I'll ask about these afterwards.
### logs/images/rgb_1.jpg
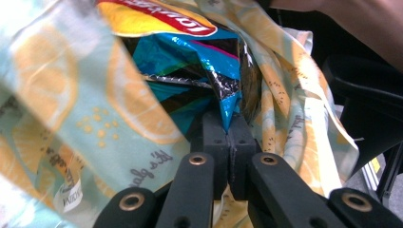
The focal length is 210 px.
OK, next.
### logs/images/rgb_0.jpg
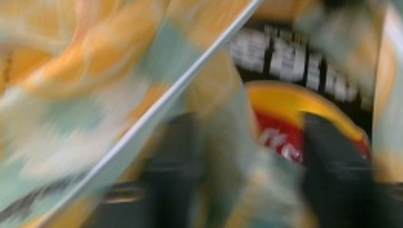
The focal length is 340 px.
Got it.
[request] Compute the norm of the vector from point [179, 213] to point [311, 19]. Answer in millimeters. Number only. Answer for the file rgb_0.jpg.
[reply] 140
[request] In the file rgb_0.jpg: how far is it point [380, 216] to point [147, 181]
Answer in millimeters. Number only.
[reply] 47
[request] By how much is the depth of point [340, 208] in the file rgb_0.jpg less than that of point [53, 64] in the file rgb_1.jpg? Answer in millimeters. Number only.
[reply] 27
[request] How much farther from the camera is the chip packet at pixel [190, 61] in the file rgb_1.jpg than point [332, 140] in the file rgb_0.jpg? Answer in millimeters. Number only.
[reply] 21
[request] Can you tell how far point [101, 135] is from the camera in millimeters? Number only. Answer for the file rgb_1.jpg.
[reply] 97
